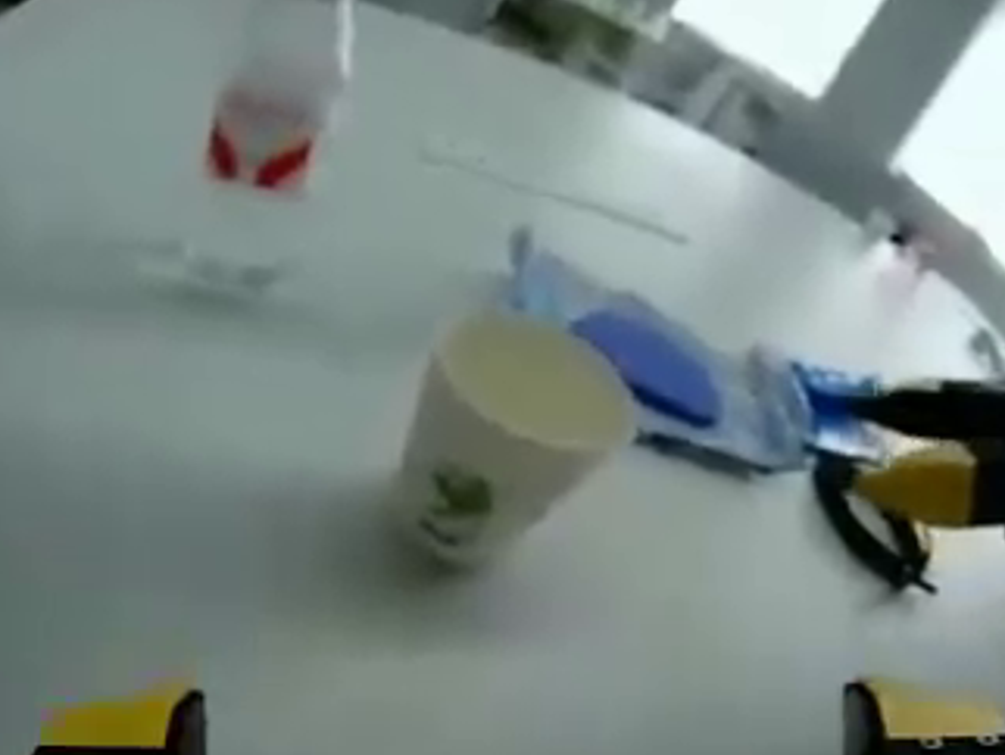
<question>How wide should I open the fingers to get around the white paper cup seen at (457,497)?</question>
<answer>roughly 6.3 centimeters</answer>
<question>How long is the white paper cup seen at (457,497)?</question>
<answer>roughly 9.5 centimeters</answer>
